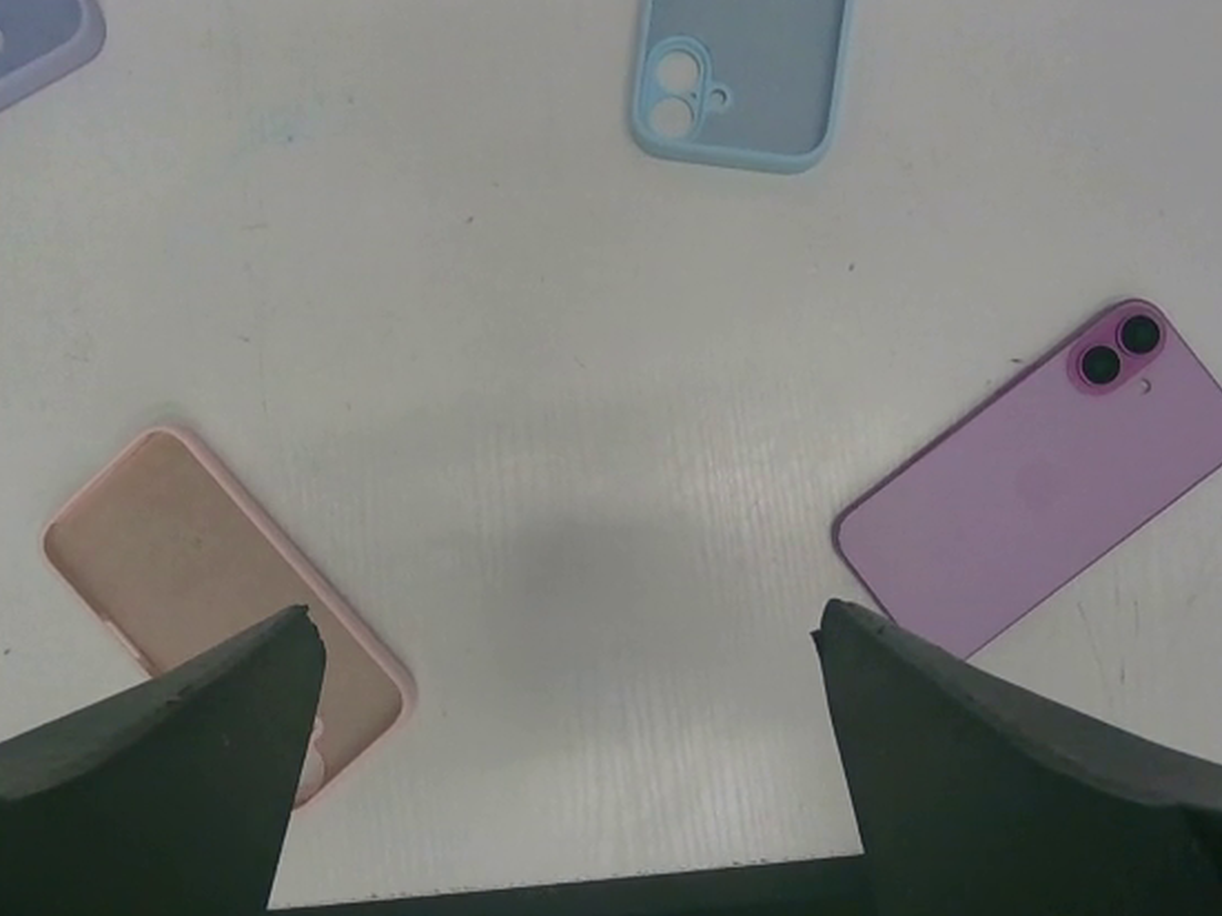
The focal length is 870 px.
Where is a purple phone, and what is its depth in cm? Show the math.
Pixel: (1118, 422)
Endpoints: (980, 406), (1097, 557)
Apparent span = √((1097 - 980)² + (557 - 406)²) = 191 px
True span ≈ 7.1 cm
Depth = focal length · true span / apparent span = 870 · 7.1 / 191 = 32.3 cm
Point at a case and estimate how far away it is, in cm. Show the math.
Pixel: (755, 100)
Endpoints: (640, 54), (840, 79)
Apparent span = √((840 - 640)² + (79 - 54)²) = 202 px
True span ≈ 7.6 cm
Depth = focal length · true span / apparent span = 870 · 7.6 / 202 = 32.7 cm
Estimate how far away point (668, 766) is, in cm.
33.3
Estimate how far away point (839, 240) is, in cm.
32.5
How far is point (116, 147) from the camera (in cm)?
33.7
